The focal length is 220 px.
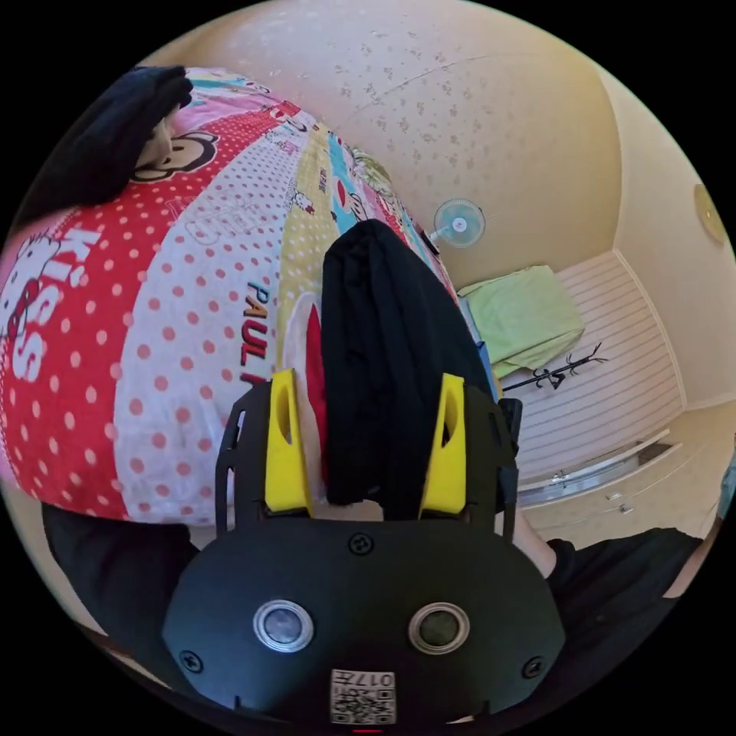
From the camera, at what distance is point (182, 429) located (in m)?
0.101

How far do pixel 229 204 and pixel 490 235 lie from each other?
2166 millimetres

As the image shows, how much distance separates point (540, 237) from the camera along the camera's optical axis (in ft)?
4.947

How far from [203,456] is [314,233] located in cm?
33.9

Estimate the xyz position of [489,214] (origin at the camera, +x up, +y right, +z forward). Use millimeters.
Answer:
(1363, 984, 1374)

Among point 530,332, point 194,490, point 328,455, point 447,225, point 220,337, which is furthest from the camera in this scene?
point 530,332

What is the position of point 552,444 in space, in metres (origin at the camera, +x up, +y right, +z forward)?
(-0.736, 1.929, 1.793)

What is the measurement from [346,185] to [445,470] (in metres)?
0.811

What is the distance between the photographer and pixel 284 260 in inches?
8.71

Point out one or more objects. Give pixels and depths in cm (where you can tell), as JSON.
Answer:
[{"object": "small fan", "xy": [458, 224], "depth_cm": 125.0}, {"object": "black pants", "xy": [382, 321]}, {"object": "coat rack", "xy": [564, 372], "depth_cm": 174.9}, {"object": "bright cartoon-print sheet", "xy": [152, 321]}, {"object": "green cloth", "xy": [525, 315], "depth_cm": 183.4}]

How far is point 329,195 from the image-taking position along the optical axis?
1.318ft

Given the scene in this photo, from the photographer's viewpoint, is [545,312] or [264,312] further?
[545,312]

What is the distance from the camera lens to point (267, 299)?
0.601 feet

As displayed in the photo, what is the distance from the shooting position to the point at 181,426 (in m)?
0.101

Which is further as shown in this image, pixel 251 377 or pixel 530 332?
pixel 530 332

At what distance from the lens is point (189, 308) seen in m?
0.119

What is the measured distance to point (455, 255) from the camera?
179.9 centimetres
